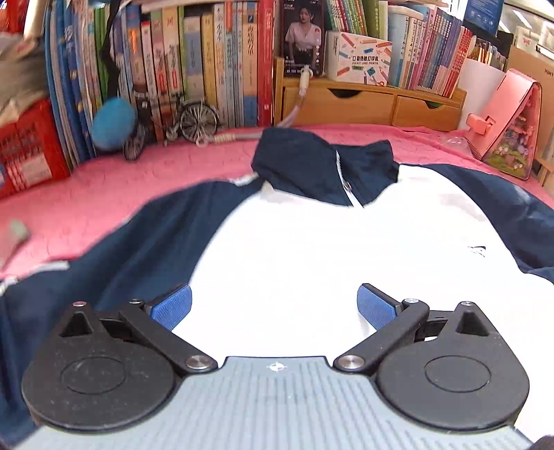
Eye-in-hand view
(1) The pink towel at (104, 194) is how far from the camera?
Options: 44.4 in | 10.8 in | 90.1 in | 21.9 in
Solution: 10.8 in
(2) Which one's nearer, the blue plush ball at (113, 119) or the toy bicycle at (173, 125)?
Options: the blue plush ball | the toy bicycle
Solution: the blue plush ball
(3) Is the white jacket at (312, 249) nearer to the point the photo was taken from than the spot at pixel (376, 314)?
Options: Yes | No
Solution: No
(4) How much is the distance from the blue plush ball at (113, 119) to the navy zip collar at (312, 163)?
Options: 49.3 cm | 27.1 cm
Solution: 27.1 cm
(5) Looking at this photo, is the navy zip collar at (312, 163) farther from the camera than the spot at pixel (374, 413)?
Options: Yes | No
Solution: Yes
